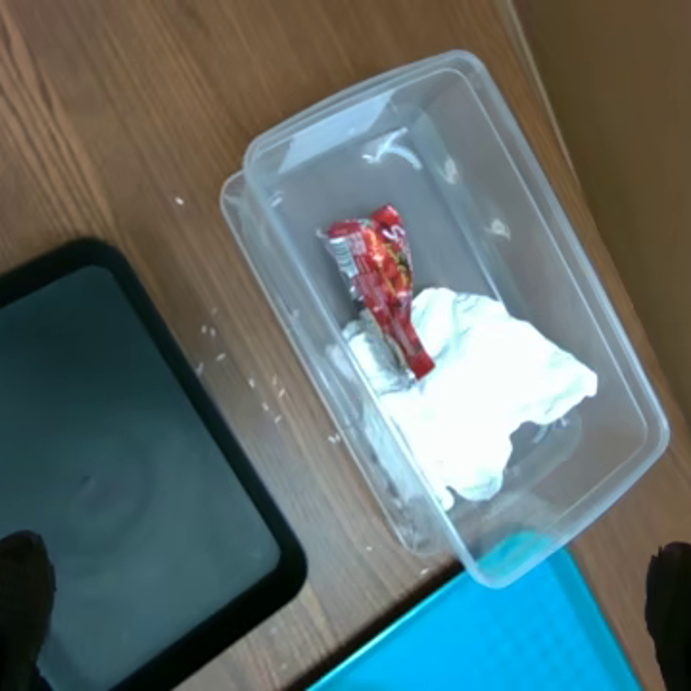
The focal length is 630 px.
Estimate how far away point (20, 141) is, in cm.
41.6
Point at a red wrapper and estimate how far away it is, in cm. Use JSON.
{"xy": [371, 250], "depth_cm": 46.3}
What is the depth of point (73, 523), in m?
0.405
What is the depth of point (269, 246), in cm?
45.5
